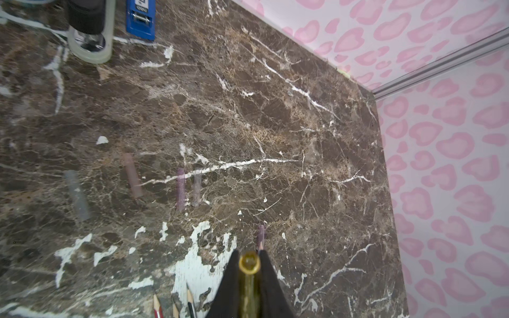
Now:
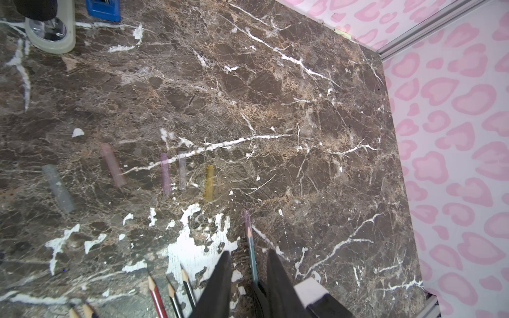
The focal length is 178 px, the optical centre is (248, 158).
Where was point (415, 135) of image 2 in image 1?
[403, 171]
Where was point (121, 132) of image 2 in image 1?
[143, 143]
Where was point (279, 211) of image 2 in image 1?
[282, 234]
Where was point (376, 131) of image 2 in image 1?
[369, 163]
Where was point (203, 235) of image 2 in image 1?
[210, 255]
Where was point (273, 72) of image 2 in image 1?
[284, 100]
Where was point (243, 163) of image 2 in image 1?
[252, 184]
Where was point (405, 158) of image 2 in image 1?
[394, 192]
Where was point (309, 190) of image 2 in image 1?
[310, 215]
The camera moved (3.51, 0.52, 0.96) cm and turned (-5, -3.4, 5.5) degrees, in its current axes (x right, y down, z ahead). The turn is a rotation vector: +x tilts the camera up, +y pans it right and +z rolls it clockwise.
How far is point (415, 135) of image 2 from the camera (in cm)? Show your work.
Match in image 1: (403, 171)
Lens distortion: small
With the camera's turn undone = (403, 171) rotated by (5, 3.4, -5.5) degrees = (423, 139)
Disparity in x = 423 - 415 = 8 px, too small to triangulate
Depth by eye ≈ 55.8 cm
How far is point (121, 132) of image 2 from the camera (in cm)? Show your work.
Match in image 1: (143, 143)
Lens distortion: small
With the camera's turn undone = (143, 143) rotated by (5, 3.4, -5.5) degrees = (154, 137)
Disparity in x = 154 - 121 = 33 px
Pixels from centre = 154 - 248 = -94 px
Depth = (focal length * move right - pixels from centre * move ahead) / disparity = (178 * 3.51 - (-94) * 0.96) / 33 = (624.78 - (-90.24)) / 33 = 715.02 / 33 = 21.7 cm
